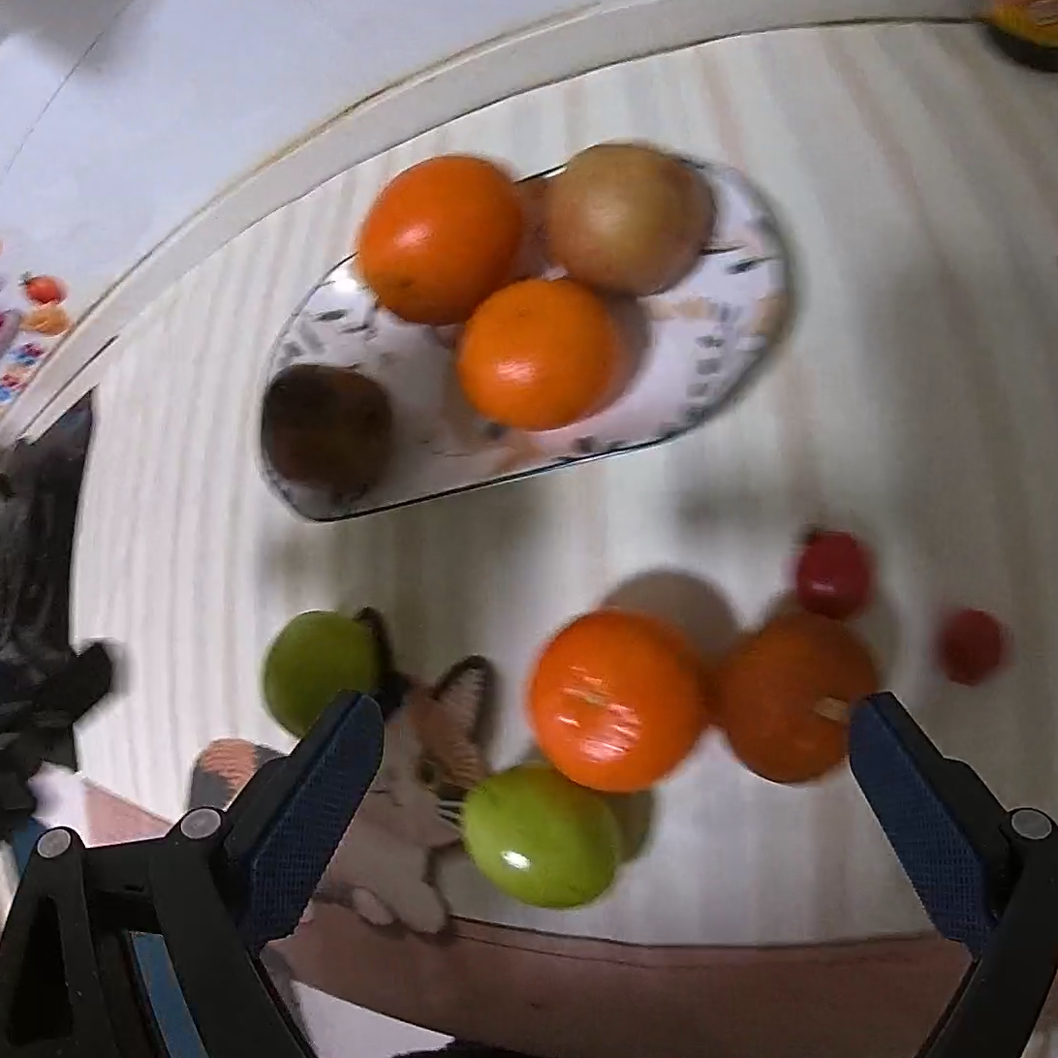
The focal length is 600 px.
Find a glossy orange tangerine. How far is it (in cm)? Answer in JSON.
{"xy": [618, 700], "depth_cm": 18.2}
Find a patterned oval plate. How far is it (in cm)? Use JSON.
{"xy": [744, 298], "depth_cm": 22.4}
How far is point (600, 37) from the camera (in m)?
0.280
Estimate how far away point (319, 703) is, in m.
0.229
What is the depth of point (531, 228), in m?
0.242
